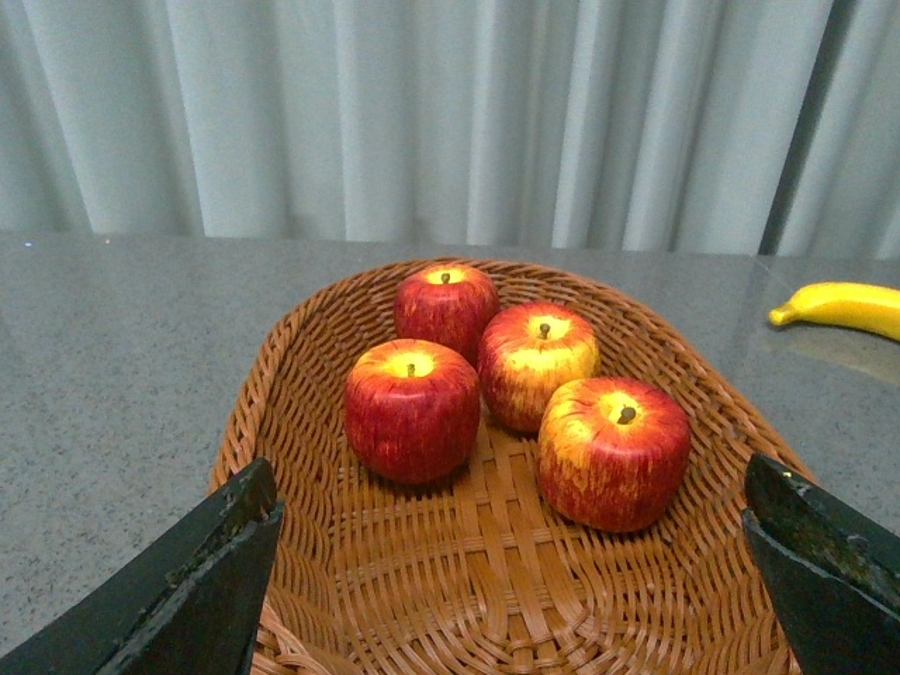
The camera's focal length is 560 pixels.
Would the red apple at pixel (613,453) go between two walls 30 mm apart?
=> No.
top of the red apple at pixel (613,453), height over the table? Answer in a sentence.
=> Its top is 73 mm up.
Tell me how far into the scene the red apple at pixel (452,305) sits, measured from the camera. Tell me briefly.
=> Roughly 342 mm from the viewpoint.
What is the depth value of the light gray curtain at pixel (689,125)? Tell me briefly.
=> 595 mm or so.
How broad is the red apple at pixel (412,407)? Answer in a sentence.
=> It's about 66 mm across.
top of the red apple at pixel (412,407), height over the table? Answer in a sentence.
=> Its top is 77 mm up.
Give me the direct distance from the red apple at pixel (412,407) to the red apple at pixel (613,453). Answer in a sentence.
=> I'd say 90 mm.
